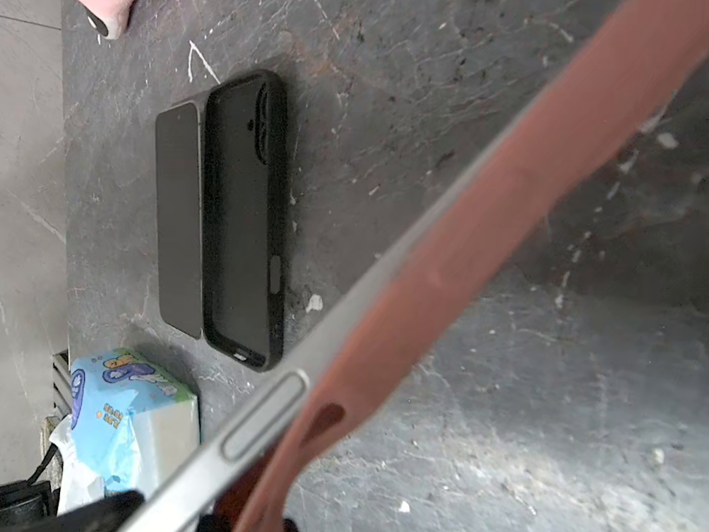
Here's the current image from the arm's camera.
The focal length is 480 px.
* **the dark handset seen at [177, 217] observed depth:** 314 mm.
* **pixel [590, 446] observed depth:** 157 mm.
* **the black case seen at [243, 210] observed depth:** 269 mm.
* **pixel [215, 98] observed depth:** 278 mm.
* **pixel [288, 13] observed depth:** 235 mm.
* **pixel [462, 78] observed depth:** 176 mm.
